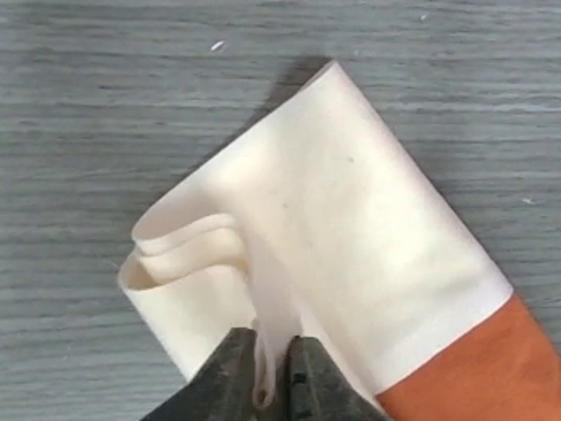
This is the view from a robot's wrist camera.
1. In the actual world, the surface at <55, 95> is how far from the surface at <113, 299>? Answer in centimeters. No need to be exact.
5
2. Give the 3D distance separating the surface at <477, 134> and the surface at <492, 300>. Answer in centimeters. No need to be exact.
4
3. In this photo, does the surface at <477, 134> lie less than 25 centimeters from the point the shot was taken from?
Yes
